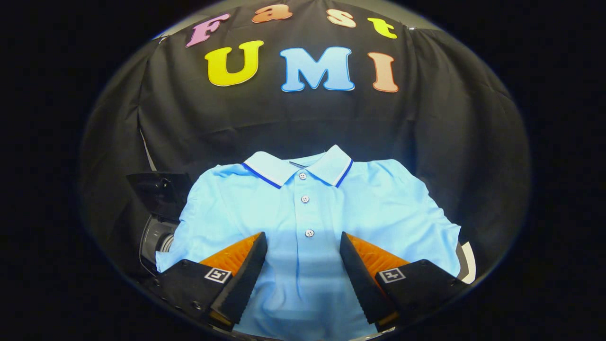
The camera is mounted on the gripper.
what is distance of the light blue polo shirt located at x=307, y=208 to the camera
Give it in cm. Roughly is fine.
19
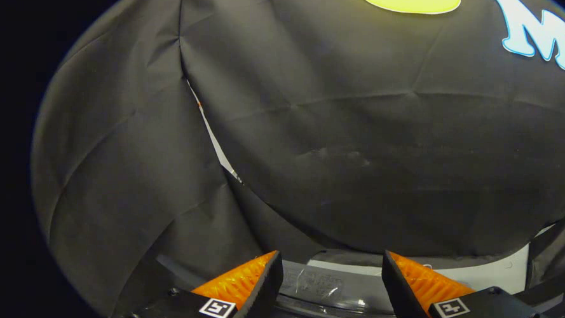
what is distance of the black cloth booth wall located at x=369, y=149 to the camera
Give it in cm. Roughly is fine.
56
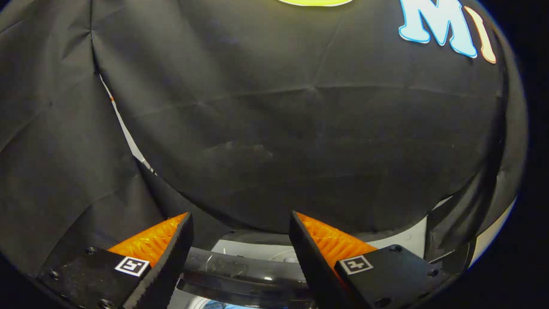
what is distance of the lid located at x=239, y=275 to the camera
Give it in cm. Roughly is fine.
28
